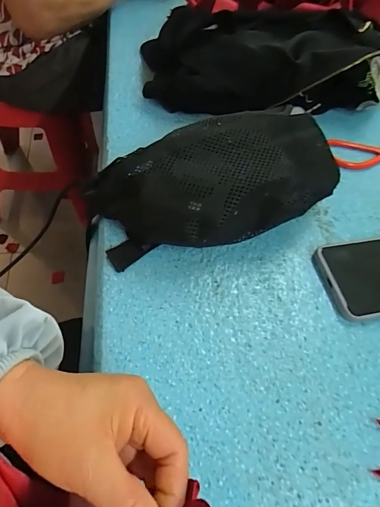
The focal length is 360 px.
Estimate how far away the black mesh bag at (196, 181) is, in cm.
35.9
